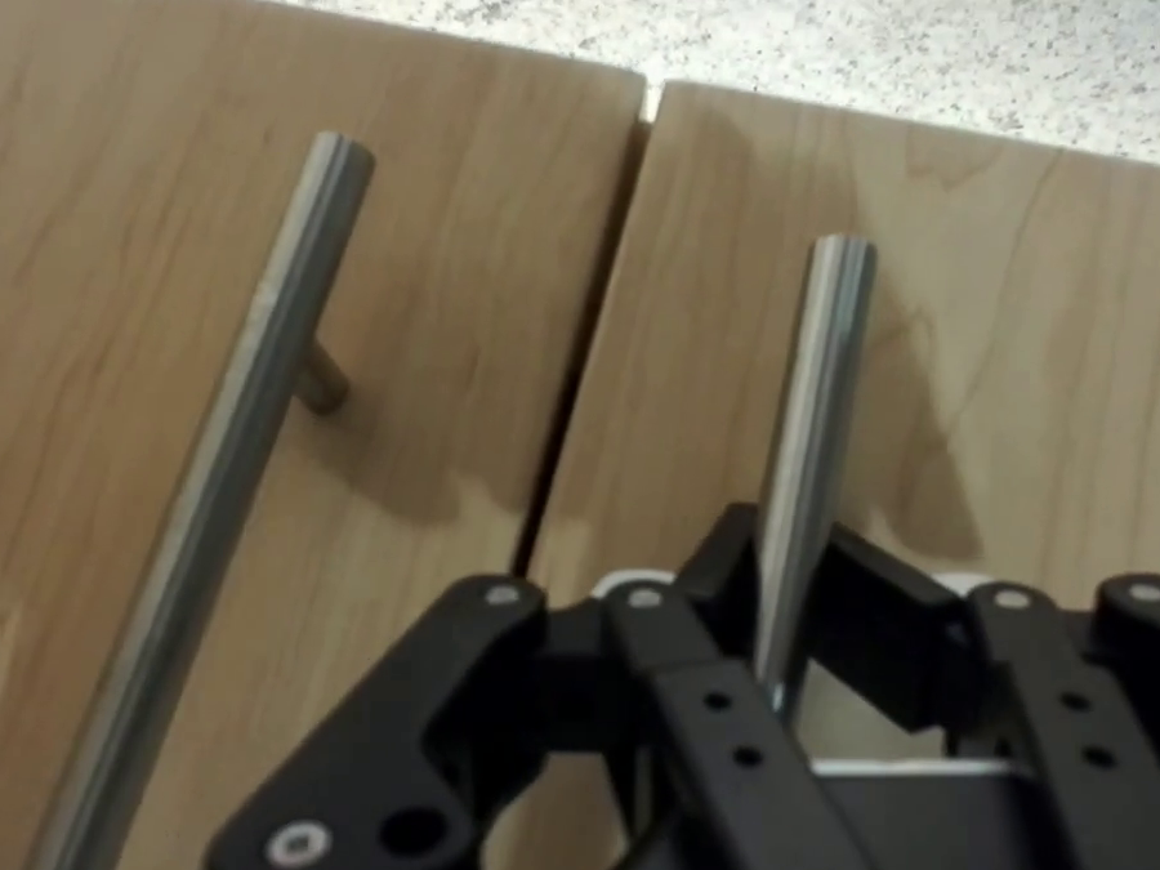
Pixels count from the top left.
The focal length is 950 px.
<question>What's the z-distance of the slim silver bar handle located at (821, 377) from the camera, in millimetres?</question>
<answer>~149 millimetres</answer>
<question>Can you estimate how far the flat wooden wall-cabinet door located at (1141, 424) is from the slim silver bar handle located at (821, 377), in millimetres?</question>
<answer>~75 millimetres</answer>
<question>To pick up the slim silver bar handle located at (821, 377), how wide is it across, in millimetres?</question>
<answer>~11 millimetres</answer>
